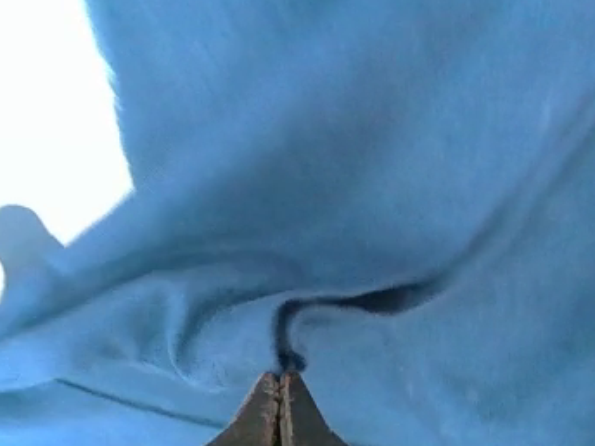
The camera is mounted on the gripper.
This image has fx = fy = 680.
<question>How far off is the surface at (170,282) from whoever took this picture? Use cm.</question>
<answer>18 centimeters</answer>
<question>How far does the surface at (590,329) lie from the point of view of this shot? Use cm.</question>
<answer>16 centimeters</answer>
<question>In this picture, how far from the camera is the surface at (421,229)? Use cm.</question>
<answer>16 centimeters</answer>
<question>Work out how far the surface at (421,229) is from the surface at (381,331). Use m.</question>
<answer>0.03 meters</answer>
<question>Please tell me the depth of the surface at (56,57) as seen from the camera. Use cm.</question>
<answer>17 centimeters</answer>
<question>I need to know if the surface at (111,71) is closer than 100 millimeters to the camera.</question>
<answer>no</answer>
